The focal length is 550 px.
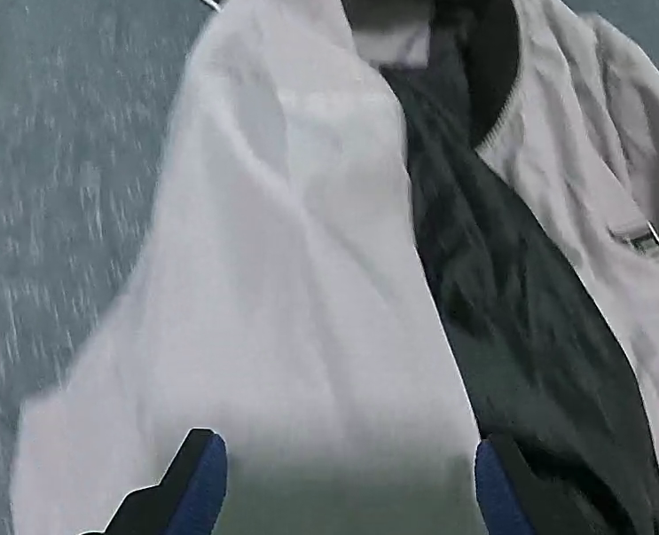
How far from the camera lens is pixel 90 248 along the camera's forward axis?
0.257 meters

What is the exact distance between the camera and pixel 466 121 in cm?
35.0

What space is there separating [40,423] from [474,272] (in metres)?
0.226

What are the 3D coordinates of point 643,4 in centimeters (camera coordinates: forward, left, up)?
(57.1, -41.0, 35.3)

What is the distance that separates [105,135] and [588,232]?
0.293 m

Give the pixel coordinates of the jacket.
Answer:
(312,258)

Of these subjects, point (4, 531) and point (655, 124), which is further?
point (655, 124)

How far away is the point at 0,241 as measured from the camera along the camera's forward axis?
250 millimetres

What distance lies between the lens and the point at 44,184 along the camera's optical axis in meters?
0.274

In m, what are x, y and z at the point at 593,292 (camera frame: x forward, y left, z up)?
(0.280, -0.148, -0.013)

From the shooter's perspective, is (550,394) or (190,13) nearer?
(550,394)

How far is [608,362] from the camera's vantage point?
241mm

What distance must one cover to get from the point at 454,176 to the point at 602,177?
101 millimetres

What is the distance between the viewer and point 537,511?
8.5cm

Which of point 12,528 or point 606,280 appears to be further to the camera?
point 606,280

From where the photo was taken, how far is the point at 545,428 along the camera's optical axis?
22.0 centimetres

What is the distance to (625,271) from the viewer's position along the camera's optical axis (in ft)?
0.935

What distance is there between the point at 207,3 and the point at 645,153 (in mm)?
347
